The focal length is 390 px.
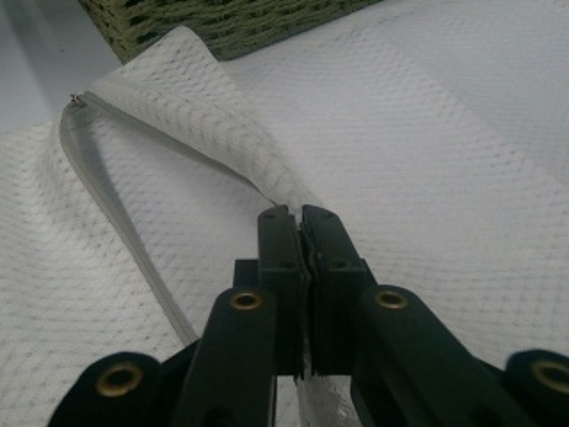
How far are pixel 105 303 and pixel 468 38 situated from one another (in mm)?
294

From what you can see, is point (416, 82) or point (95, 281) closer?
point (95, 281)

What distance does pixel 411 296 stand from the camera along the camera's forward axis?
0.07 meters

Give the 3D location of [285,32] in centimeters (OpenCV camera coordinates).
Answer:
(0.0, -13.0, 27.8)

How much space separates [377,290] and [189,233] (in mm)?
133

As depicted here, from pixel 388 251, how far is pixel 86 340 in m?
0.14

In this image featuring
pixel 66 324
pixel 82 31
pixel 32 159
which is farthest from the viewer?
pixel 82 31

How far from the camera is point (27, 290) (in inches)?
6.56

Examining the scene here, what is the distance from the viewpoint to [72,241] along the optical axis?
0.602 ft

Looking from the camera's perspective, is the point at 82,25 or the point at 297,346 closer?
the point at 297,346

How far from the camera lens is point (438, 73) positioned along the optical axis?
0.862 feet

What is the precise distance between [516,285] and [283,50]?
20.6cm

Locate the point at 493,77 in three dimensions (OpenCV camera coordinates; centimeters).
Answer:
(13.8, -9.0, 26.2)

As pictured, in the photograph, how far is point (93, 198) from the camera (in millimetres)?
184

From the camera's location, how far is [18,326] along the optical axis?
154 mm

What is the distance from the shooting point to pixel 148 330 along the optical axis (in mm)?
161

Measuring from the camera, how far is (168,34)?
0.766 ft

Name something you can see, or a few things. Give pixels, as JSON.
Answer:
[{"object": "mesh bag", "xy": [436, 134]}]
